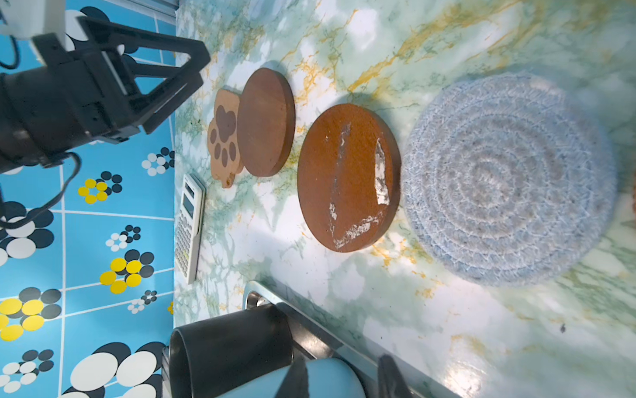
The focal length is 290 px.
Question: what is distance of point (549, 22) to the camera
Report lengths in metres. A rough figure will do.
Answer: 0.13 m

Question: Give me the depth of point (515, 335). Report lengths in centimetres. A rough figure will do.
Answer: 15 cm

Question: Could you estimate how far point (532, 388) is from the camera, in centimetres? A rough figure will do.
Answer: 14 cm

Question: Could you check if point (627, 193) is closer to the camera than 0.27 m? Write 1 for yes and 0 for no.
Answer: 1

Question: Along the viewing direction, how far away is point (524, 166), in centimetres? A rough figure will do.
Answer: 14 cm

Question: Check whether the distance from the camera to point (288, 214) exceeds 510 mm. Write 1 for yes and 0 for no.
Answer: 0

